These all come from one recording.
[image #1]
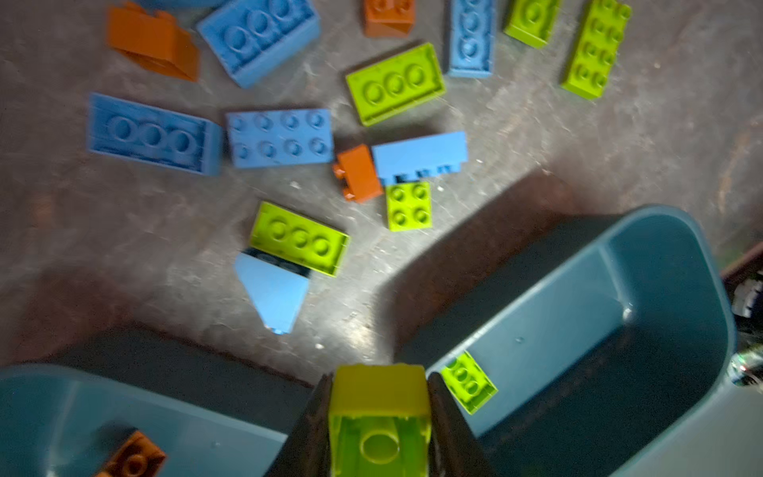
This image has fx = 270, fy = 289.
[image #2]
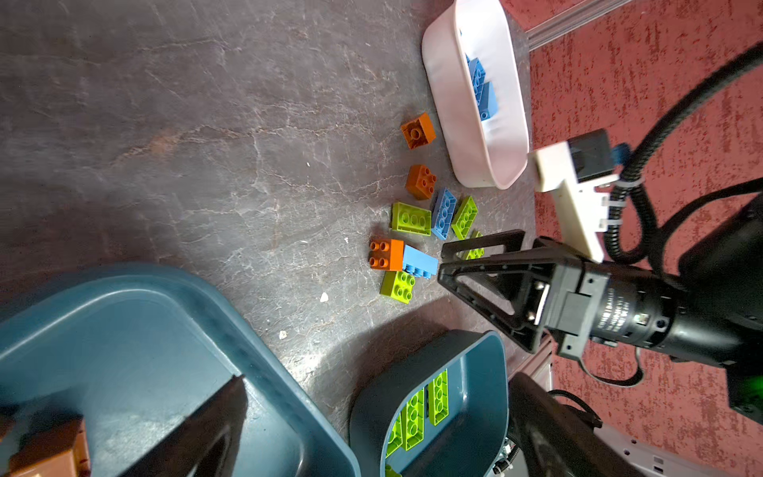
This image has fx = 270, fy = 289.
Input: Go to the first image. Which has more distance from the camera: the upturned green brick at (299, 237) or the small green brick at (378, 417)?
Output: The upturned green brick
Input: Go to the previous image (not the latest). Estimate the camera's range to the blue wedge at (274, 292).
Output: 0.177 m
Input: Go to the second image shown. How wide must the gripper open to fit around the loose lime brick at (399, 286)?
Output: 0.038 m
